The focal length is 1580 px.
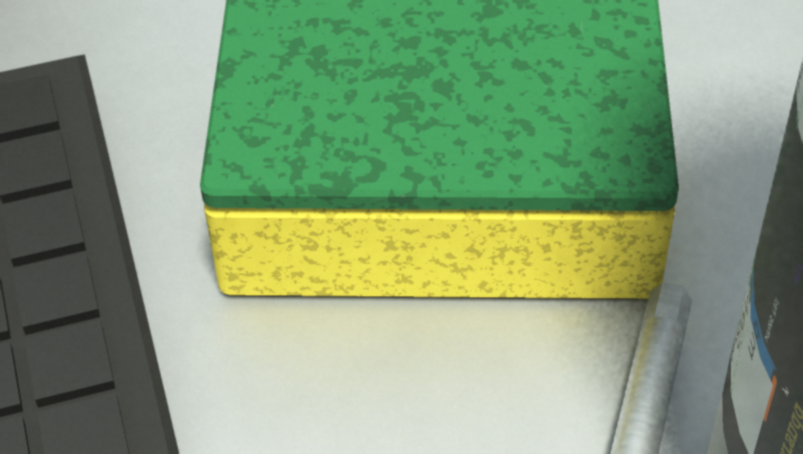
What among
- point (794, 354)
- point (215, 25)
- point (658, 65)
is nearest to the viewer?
point (794, 354)

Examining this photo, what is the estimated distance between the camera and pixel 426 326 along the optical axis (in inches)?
13.80

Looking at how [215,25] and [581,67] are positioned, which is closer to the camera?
[581,67]

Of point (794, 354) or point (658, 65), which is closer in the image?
point (794, 354)

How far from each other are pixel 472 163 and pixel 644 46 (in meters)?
0.05

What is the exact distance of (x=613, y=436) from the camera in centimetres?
33.2

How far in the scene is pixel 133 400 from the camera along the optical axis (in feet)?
1.06

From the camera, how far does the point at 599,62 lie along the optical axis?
34.9 cm

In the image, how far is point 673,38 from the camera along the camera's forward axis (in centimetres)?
40.7

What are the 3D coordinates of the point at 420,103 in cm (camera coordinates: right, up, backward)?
(0.4, 2.7, -34.2)

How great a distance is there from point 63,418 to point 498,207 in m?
0.10

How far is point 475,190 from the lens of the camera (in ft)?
1.07

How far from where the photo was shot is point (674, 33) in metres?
0.41

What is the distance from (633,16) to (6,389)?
159 mm

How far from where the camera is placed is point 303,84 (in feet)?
1.14

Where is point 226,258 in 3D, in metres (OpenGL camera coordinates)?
(-0.038, -0.007, -0.345)

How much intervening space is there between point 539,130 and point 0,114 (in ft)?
0.42

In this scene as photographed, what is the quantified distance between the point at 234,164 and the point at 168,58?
83mm

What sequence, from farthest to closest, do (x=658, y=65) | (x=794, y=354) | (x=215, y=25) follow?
(x=215, y=25) > (x=658, y=65) > (x=794, y=354)

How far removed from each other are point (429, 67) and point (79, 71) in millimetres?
91

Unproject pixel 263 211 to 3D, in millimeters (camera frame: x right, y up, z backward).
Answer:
(-29, 3, -333)

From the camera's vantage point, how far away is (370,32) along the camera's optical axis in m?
0.36
